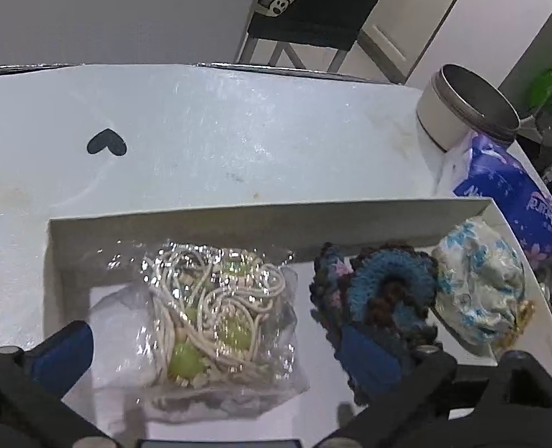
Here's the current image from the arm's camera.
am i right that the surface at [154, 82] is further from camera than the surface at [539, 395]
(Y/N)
Y
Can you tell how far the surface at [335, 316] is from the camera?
22.1 cm
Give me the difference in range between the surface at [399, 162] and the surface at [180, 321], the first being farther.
19.8 cm
